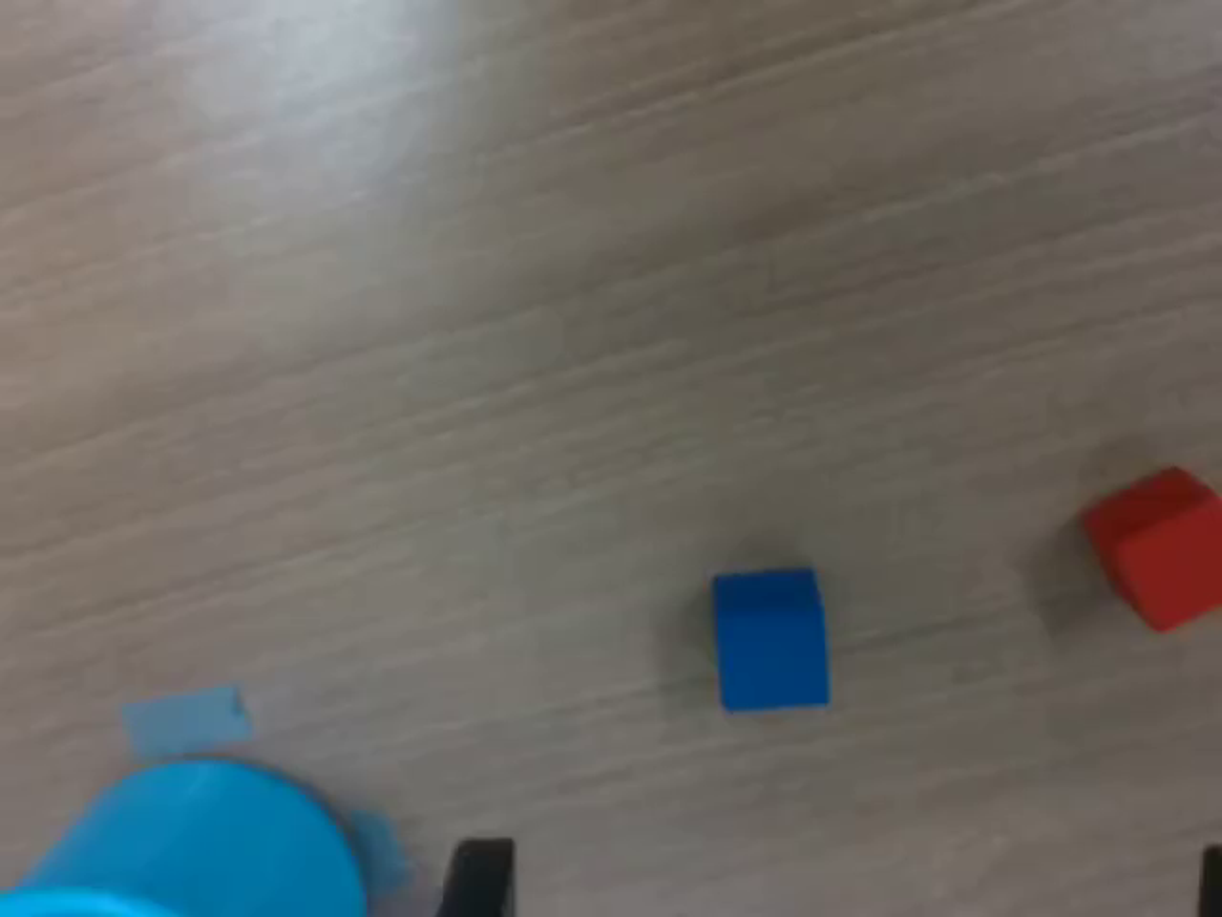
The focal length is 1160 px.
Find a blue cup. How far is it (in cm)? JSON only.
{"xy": [191, 845], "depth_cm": 27.3}
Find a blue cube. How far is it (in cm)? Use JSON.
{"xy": [770, 640], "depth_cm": 27.2}
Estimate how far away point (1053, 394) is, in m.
0.28
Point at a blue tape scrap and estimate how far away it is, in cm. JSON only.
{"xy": [186, 719], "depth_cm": 31.4}
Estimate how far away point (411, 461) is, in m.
0.29
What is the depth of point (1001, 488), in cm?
28.8
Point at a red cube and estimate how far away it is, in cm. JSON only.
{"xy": [1158, 547], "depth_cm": 26.3}
